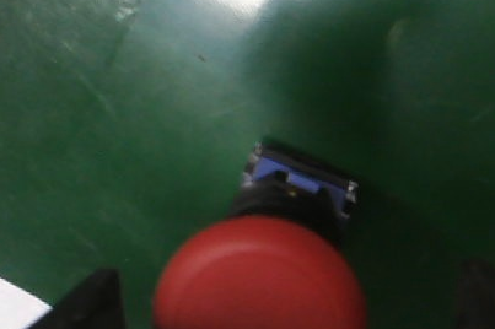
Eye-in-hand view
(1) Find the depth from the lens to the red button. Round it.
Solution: 10 cm.
